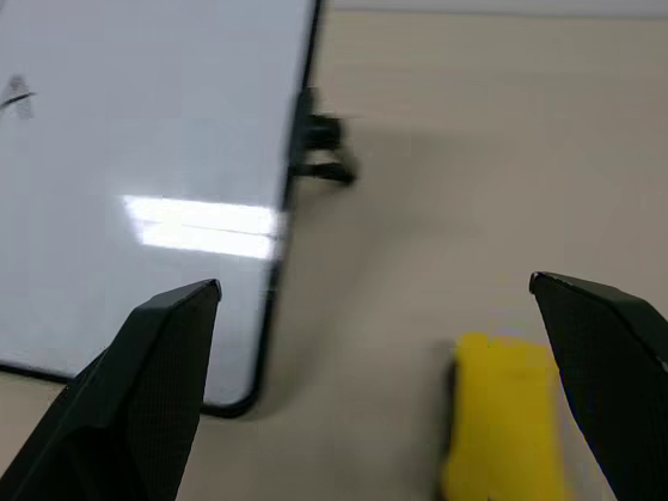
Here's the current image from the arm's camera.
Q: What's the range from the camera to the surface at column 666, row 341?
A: I'd say 2.8 inches.
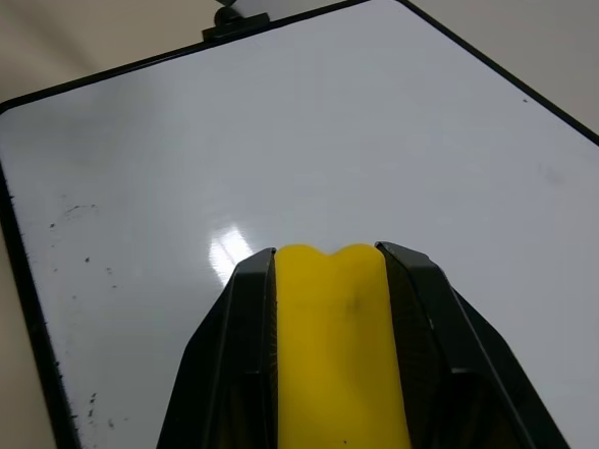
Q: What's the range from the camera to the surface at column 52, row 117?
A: I'd say 5.4 inches.
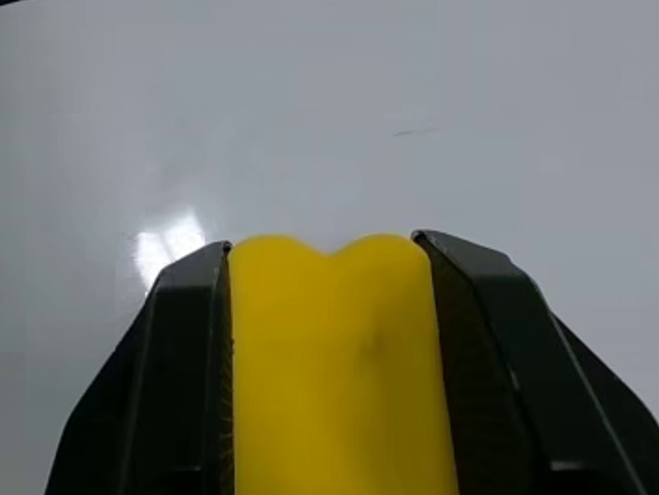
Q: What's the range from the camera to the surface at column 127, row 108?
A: I'd say 5.0 inches.
